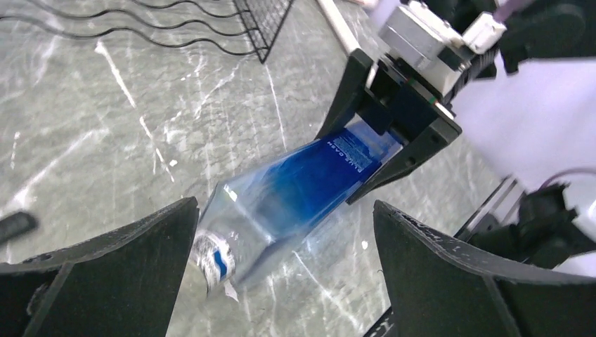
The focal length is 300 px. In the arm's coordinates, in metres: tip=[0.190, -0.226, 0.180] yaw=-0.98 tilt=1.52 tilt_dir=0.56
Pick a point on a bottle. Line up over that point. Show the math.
Bottle: at (268, 205)
Spot straight below the gripper: (258, 231)
Error right in the image ≈ 0.006 m
Error up in the image ≈ 0.020 m
Image right, in the arm's axes = (cos(yaw), sin(yaw)) = (cos(-0.98), sin(-0.98)) = (0.557, -0.830)
Image up, in the arm's axes = (-sin(yaw), cos(yaw)) = (0.830, 0.557)
Move = error right × image right + error up × image up = 0.006 × (0.557, -0.830) + 0.020 × (0.830, 0.557) = (0.020, 0.006) m
Goal = tip + move = (0.190, -0.226) + (0.020, 0.006) = (0.210, -0.220) m
Distance to move = √(0.020² + 0.006²) = 0.021 m
Lined up to begin with (within 0.02 m)? 0.021 ≥ 0.02, so no
